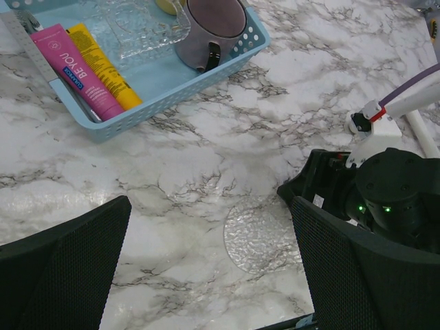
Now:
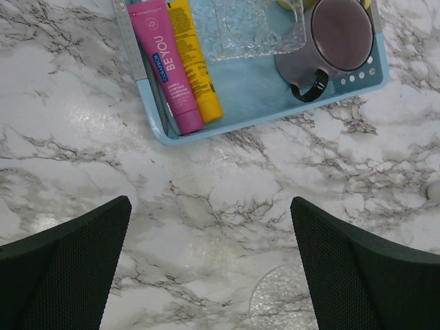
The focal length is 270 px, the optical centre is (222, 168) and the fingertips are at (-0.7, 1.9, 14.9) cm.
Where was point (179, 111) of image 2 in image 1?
[102, 110]
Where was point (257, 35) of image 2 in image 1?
[147, 27]
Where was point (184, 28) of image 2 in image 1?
[87, 45]
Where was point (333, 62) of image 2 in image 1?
[218, 33]
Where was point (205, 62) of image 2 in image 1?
[115, 68]
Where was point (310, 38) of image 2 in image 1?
[192, 20]
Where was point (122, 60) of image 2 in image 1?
[37, 85]
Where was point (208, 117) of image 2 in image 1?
[129, 107]
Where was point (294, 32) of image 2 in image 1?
[178, 19]
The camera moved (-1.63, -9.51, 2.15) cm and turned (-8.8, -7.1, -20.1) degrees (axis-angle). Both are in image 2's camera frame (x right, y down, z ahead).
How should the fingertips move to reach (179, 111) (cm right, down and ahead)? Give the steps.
Match in image 1: (102, 110)
Lens distortion: small
Without the rotation = (102, 110) rotated by (8.8, 7.1, 20.1) degrees = (168, 36)
Shift in y = 36 - 111 = -75 px
Pixels from centre = 36 - 168 = -132 px
Depth = (focal length * move down - pixels from centre * move ahead) / shift = (270 * (-9.51) - (-132) * 2.15) / (-75) = (-2567.7 - (-283.8)) / (-75) = -2283.9 / (-75) = 30.5 cm
Right of the camera = (x - centre x) * depth / focal length = (179 - 222) * 30.5 / 270 = -4.9 cm
Down from the camera = (y - centre y) * depth / focal length = (111 - 168) * 30.5 / 270 = -6.4 cm
From the fingertips = (right, down, depth) - fingertips = (-4.9, -6.4, 30.5) - (-0.7, 1.9, 14.9) = (-4.2, -8.3, 15.6) cm
If I closed now, would that point be between the fingertips? no
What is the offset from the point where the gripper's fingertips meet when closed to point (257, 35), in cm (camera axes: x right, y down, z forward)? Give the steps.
Match in image 1: (147, 27)
Lens distortion: small
Without the rotation = (147, 27) rotated by (8.8, 7.1, 20.1) degrees = (240, -41)
Shift in y = -41 - 35 = -76 px
Pixels from centre = -41 - 168 = -209 px
Depth = (focal length * move down - pixels from centre * move ahead) / shift = (270 * (-9.51) - (-209) * 2.15) / (-76) = (-2567.7 - (-449.35)) / (-76) = -2118.35 / (-76) = 27.9 cm
Right of the camera ≈ 3.7 cm
Down from the camera ≈ -13.9 cm
From the fingertips = (right, down, depth) - fingertips = (3.7, -13.9, 27.9) - (-0.7, 1.9, 14.9) = (4.4, -15.8, 13.0) cm
If I closed now, would that point be between the fingertips? no
